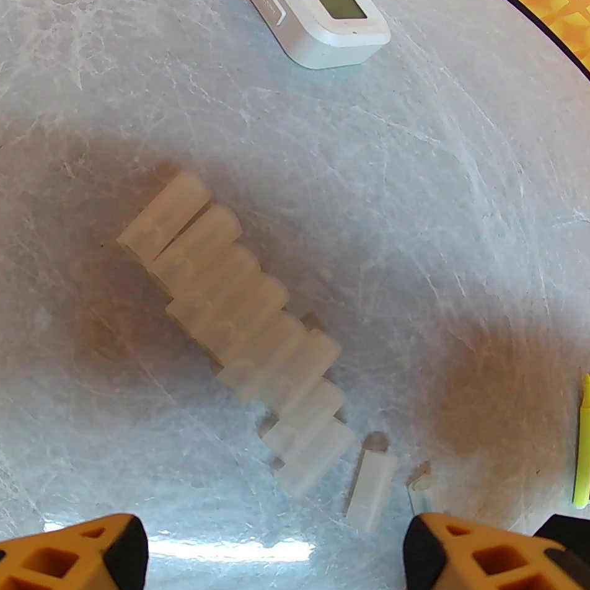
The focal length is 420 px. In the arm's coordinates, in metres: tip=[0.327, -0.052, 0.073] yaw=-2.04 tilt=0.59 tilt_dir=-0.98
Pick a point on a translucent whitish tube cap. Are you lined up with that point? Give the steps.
Translucent whitish tube cap: pixel (186, 194)
Spot straight below the gripper: (190, 448)
Error right in the image ≈ -0.005 m
Error up in the image ≈ 0.094 m
Image right, in the arm's axes = (cos(yaw), sin(yaw)) = (cos(-2.04), sin(-2.04)) = (-0.452, -0.892)
Image up, in the arm's axes = (-sin(yaw), cos(yaw)) = (0.892, -0.452)
Move = error right × image right + error up × image up = -0.005 × (-0.452, -0.892) + 0.094 × (0.892, -0.452) = (0.086, -0.038) m
Goal = tip + move = (0.327, -0.052) + (0.086, -0.038) = (0.413, -0.090) m
Distance to move = √(0.086² + (-0.038)²) = 0.094 m
Lined up (within 0.02 m)? 0.094 ≥ 0.02, so no
